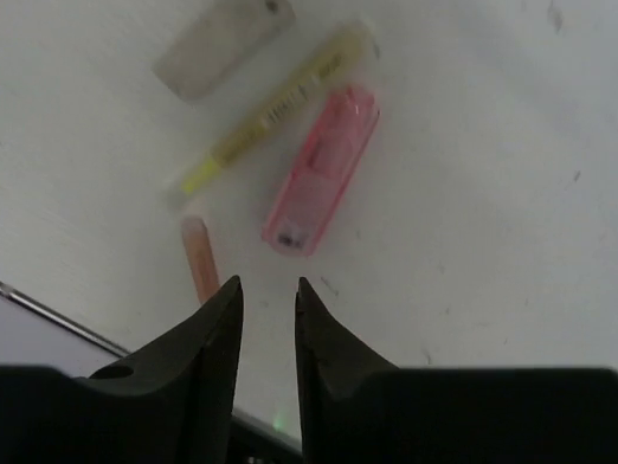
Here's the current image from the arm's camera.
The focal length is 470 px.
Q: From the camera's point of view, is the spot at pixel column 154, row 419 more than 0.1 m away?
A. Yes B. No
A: B
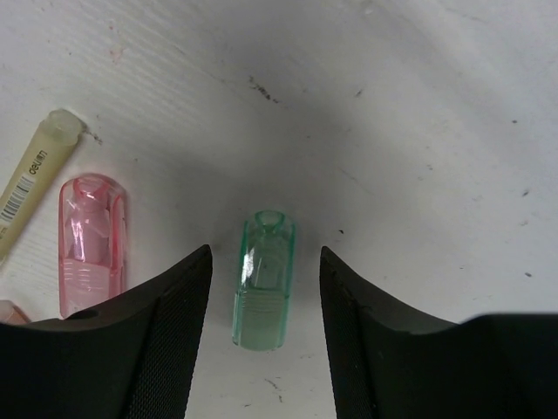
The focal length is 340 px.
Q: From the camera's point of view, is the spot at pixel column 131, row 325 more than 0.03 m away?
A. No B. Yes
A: B
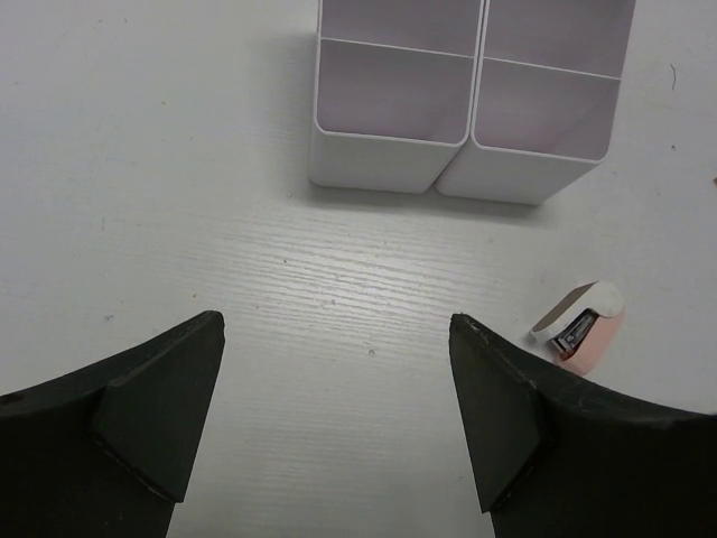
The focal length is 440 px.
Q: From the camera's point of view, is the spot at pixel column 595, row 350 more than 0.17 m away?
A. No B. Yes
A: B
